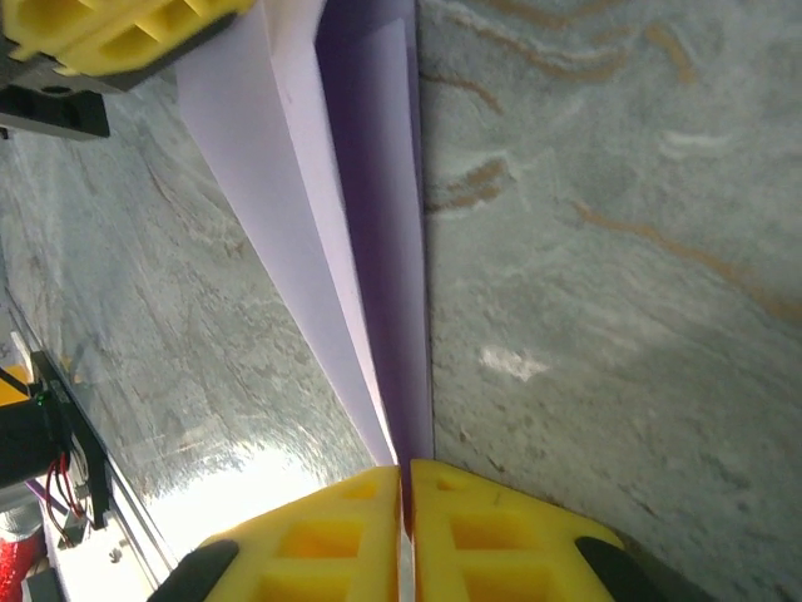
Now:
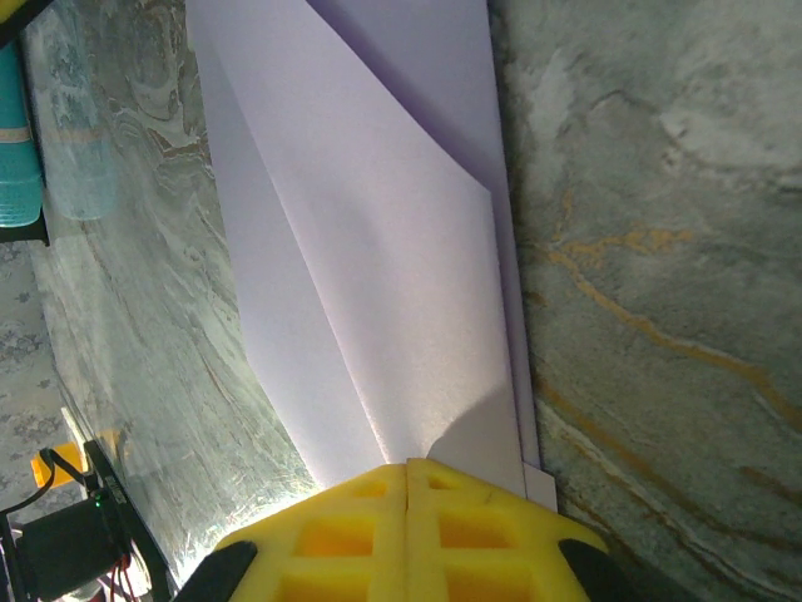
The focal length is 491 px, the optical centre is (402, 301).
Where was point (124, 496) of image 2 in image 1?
[68, 396]
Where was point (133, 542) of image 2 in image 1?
[74, 436]
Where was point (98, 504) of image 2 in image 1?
[40, 403]
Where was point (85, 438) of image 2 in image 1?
[32, 351]
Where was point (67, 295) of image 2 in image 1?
[23, 189]
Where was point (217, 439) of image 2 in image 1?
[157, 255]
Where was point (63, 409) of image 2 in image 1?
[13, 333]
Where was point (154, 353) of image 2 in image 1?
[104, 195]
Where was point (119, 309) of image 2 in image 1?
[73, 167]
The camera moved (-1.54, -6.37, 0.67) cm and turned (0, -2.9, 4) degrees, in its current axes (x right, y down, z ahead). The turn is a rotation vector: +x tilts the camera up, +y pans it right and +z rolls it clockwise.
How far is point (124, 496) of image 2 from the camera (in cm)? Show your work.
Match in image 1: (68, 396)
Lens distortion: small
Corrected for the turn = (68, 396) rotated by (0, 2.9, -4) degrees = (110, 414)
Disparity in y = 414 - 496 = -82 px
Pixels from centre = 414 - 301 = 113 px
Depth = (focal length * move down - pixels from centre * move ahead) / disparity = (491 * (-6.37) - 113 * 0.67) / (-82) = (-3127.67 - 75.71) / (-82) = -3203.38 / (-82) = 39.1 cm
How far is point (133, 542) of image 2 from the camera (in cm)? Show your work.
Match in image 1: (74, 436)
Lens distortion: small
Corrected for the turn = (74, 436) rotated by (0, 2.9, -4) degrees = (119, 453)
Disparity in y = 453 - 542 = -89 px
Pixels from centre = 453 - 301 = 152 px
Depth = (focal length * move down - pixels from centre * move ahead) / disparity = (491 * (-6.37) - 152 * 0.67) / (-89) = (-3127.67 - 101.84) / (-89) = -3229.51 / (-89) = 36.3 cm
